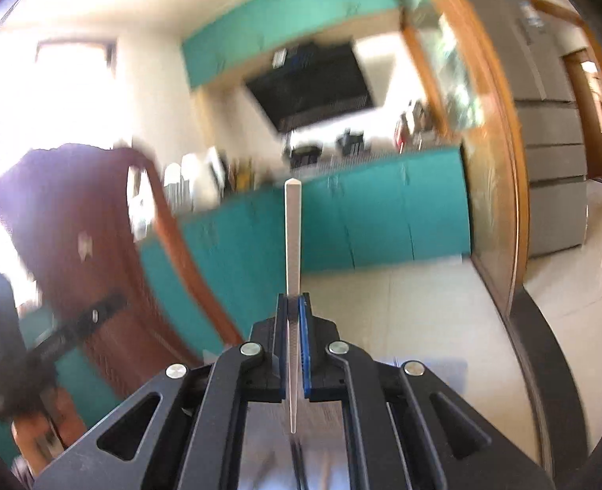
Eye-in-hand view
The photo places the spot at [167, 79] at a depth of 1.40 m.
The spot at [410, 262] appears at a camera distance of 1.55 m.
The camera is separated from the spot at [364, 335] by 1.12 m.
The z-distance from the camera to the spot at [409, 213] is 1.43 m.
